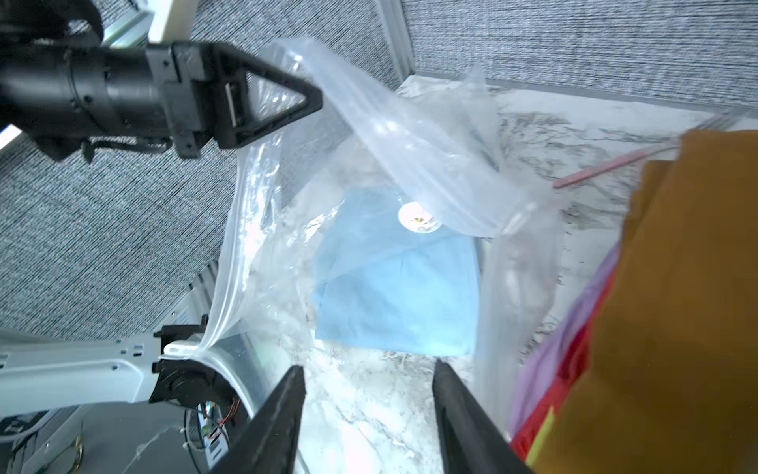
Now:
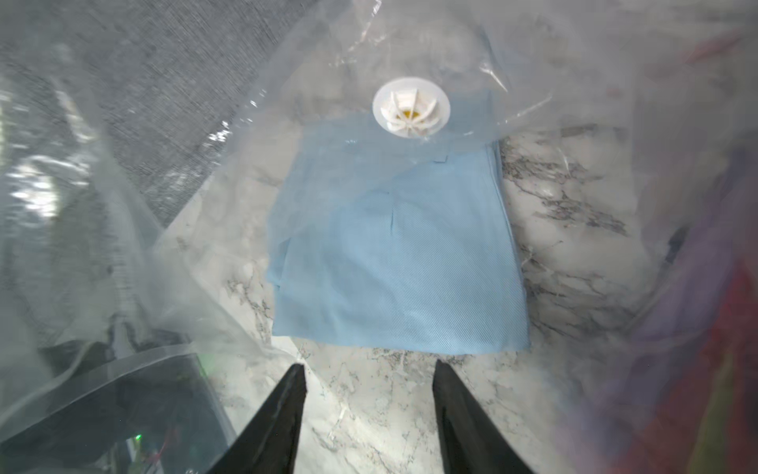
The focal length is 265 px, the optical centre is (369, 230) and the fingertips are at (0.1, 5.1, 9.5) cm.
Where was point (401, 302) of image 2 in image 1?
[404, 320]
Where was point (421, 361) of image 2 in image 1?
[416, 362]
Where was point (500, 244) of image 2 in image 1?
[472, 283]
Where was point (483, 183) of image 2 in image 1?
[465, 247]
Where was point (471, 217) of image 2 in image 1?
[456, 268]
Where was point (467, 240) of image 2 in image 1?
[452, 283]
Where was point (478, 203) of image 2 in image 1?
[461, 259]
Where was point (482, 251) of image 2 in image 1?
[461, 287]
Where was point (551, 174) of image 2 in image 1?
[515, 242]
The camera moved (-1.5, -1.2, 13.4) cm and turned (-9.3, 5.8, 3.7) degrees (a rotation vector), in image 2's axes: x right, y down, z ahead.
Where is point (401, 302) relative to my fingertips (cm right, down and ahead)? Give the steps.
Same point in image 1: (404, 320)
Lens distortion: small, but non-square pixels can throw off triangulation
Depth ≈ 25.7 cm
Right of the camera ≈ 3.1 cm
Down from the camera ≈ 6.5 cm
From the fingertips = (right, down, depth) - fingertips = (3.1, 6.5, 25.7) - (0.1, 5.1, 9.5) = (3.0, 1.4, 16.2) cm
Is that point where the fingertips would close? no
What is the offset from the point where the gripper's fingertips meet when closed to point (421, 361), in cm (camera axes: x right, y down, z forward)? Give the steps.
Same point in image 1: (416, 362)
Lens distortion: small
Without the rotation = (416, 362) rotated by (9.3, -5.8, -3.7) degrees = (393, 308)
Shift in y = 308 - 361 = -53 px
Pixels from centre = 308 - 230 = 78 px
Depth = (focal length × move down - pixels from centre × move ahead) / shift = (265 × (-1.2) - 78 × 13.4) / (-53) = (-318 - 1045.2) / (-53) = -1363.2 / (-53) = 25.7 cm
Right of the camera ≈ 5.0 cm
Down from the camera ≈ 11.9 cm
From the fingertips = (right, down, depth) - fingertips = (5.0, 11.9, 25.7) - (0.1, 5.1, 9.5) = (4.9, 6.8, 16.2) cm
Is that point where the fingertips would close? no
